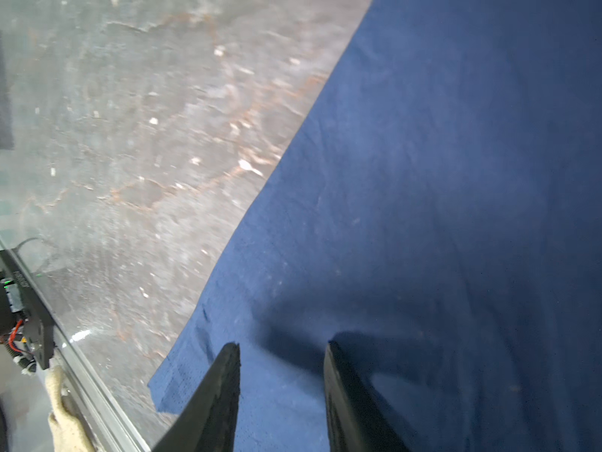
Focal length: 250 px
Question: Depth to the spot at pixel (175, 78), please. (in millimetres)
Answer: 121 millimetres

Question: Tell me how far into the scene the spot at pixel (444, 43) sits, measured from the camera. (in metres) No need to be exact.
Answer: 0.07 metres

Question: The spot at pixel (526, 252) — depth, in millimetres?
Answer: 68 millimetres

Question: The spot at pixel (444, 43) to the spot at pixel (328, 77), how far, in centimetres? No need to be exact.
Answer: 3 centimetres

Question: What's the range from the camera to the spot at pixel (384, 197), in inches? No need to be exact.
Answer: 3 inches

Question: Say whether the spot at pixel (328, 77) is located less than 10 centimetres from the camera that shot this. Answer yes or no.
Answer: Yes

